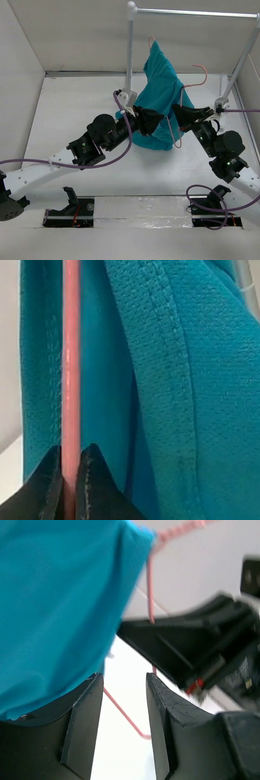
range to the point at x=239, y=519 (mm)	145
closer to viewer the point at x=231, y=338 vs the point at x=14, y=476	point at x=231, y=338
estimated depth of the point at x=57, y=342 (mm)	148
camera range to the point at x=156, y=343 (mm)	137
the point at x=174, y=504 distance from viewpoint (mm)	145
